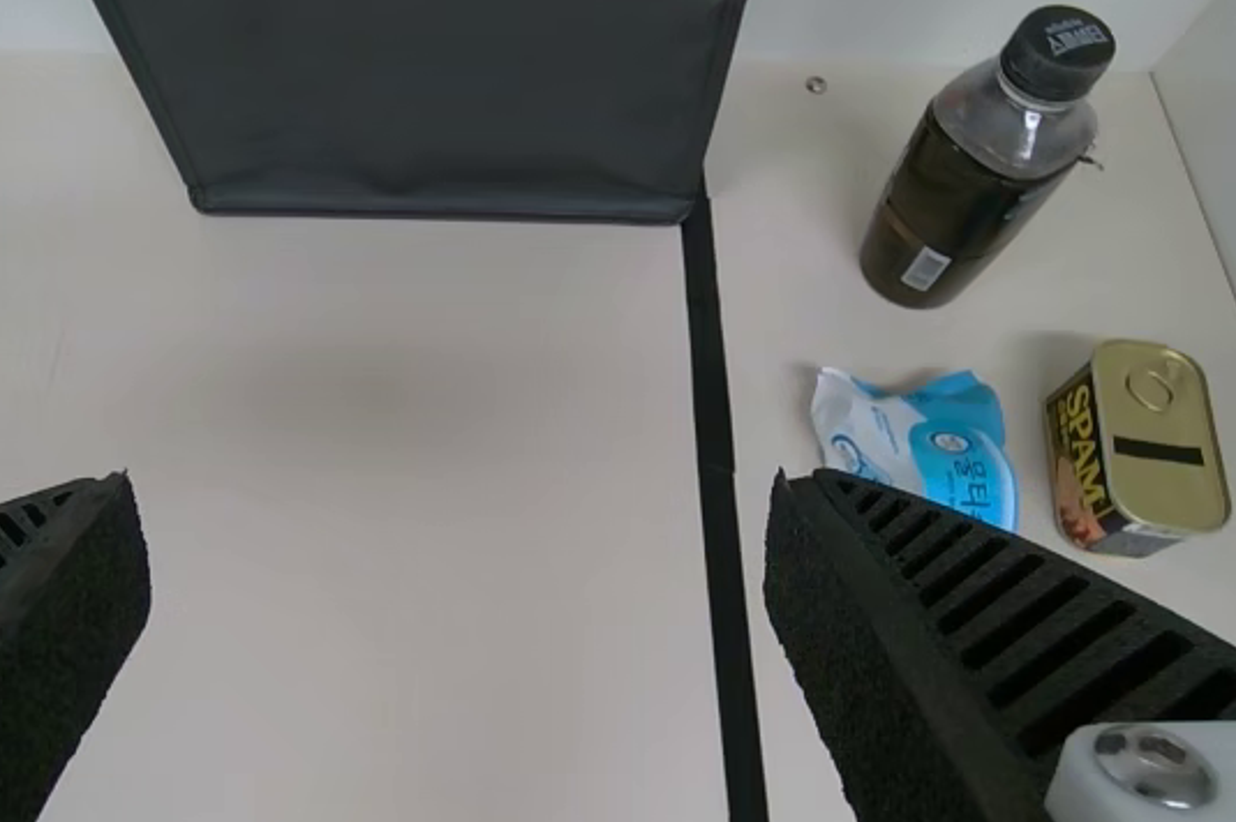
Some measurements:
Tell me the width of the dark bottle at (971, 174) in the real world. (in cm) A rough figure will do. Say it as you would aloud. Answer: Seven centimetres
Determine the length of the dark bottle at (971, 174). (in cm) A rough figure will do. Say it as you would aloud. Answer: Seventeen centimetres
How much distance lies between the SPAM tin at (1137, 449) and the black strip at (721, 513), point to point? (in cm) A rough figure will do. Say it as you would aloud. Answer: Twenty centimetres
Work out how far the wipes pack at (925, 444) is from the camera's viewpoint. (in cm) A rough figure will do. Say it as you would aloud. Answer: Forty-one centimetres
